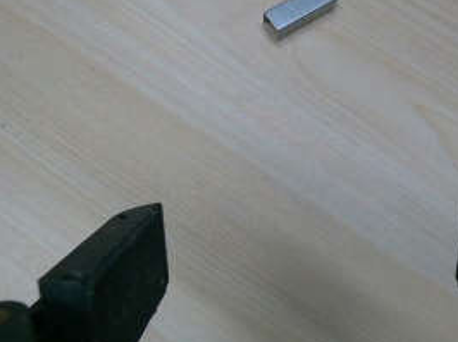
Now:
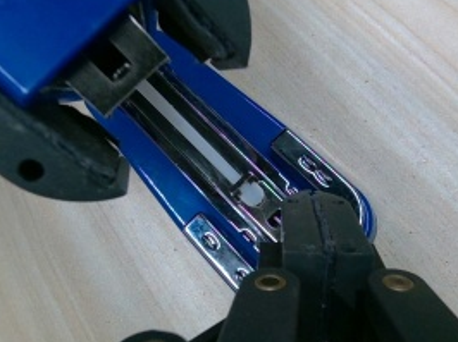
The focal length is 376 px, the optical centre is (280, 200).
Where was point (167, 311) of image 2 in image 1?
out of view
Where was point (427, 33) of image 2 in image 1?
out of view
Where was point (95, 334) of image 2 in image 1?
out of view
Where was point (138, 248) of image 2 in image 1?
out of view
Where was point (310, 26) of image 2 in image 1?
out of view
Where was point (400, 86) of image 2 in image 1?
out of view
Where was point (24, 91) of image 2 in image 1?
moved
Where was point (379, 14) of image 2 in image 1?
out of view
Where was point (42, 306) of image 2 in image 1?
out of view
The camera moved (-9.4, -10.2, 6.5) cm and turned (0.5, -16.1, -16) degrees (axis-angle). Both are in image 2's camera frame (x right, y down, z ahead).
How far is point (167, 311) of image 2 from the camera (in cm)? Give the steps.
Same point in image 1: out of view, so can't triangulate
Estimated depth ≈ 14.4 cm
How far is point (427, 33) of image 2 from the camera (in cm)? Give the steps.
Same point in image 1: out of view, so can't triangulate
Estimated depth ≈ 15.7 cm
